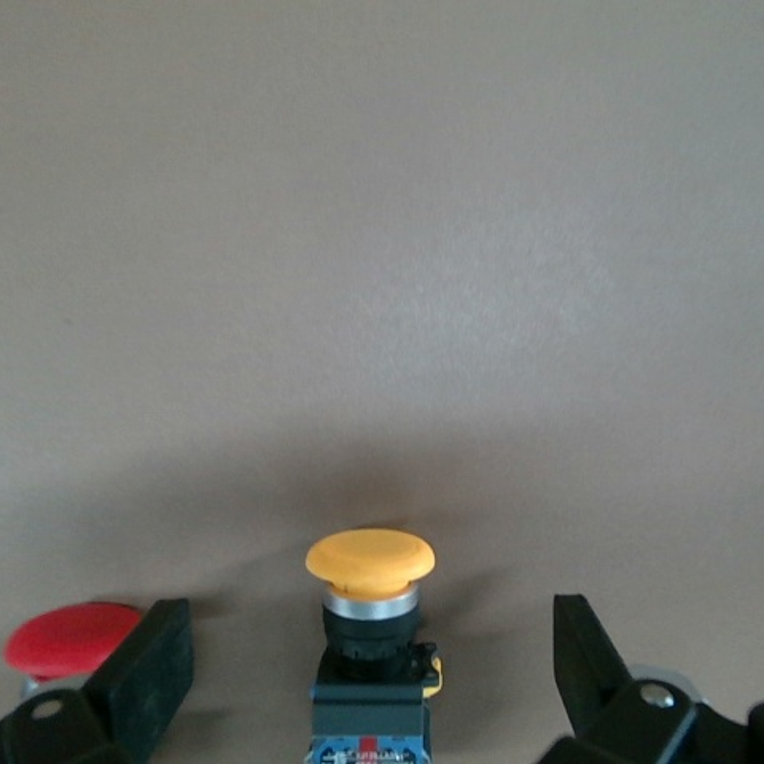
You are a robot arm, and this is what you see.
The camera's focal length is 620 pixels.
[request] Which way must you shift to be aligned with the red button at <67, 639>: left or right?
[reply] left
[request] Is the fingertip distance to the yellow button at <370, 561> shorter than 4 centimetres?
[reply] yes
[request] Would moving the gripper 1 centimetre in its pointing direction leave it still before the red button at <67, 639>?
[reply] yes
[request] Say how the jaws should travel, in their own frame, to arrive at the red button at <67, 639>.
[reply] 9.7 centimetres to the left; 2.3 centimetres down; 2.6 centimetres forward
